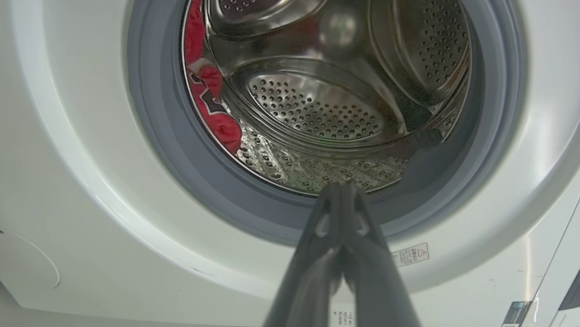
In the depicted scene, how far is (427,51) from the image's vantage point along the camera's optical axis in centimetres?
60.2

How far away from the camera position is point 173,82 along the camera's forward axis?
370 mm

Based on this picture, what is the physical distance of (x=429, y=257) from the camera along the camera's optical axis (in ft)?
1.24

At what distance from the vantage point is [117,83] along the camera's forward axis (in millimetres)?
340

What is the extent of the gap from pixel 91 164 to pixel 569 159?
1.528 ft

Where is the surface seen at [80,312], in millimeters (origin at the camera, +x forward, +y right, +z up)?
(525, -291, -210)

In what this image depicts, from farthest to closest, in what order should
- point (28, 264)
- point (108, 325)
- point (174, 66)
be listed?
point (108, 325), point (28, 264), point (174, 66)

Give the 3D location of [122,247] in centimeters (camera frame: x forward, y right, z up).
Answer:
(42.4, -18.8, -9.6)

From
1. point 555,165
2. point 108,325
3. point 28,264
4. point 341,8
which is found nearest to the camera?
point 555,165

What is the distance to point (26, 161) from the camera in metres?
0.38

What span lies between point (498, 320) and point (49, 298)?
0.60 meters

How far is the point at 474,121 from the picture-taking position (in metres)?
0.30

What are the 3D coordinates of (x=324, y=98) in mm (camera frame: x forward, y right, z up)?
(713, 70, 133)

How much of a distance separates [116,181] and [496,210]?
0.40 m

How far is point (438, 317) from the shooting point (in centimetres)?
40.0

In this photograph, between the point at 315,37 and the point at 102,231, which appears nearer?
the point at 102,231

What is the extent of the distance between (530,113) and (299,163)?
0.48m

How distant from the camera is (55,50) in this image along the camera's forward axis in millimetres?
332

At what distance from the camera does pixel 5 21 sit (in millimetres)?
306

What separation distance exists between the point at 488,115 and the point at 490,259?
16.4 centimetres

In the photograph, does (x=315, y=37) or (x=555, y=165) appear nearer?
(x=555, y=165)

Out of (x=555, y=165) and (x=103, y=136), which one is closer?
(x=555, y=165)

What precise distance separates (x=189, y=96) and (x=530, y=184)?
1.239ft
